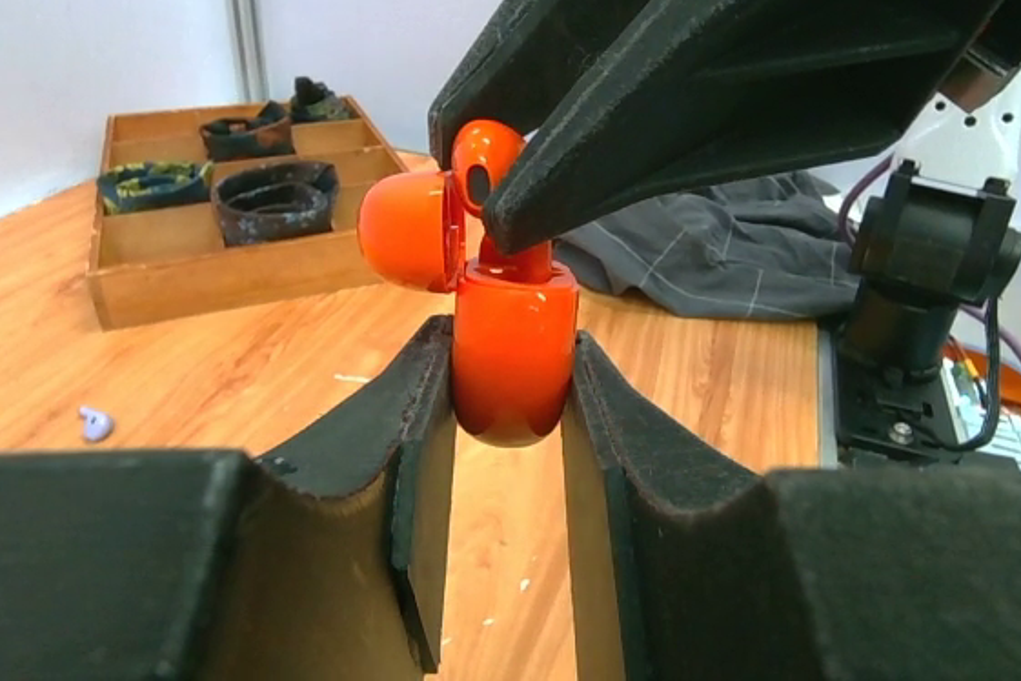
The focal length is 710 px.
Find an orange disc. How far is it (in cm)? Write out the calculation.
Location: (512, 326)
Edges: (454, 351), (572, 357)
Size in the image = √((572 - 454)² + (357 - 351)²) = 118 px
Real size ≈ 1.9 cm
Distance from the camera = focal length × real size / size in the image = 710 × 1.9 / 118 = 11.4 cm
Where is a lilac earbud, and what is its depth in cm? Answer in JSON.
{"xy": [95, 421], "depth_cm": 41.3}
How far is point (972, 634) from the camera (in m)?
0.029
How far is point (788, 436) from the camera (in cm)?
44.5
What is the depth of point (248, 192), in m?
0.574
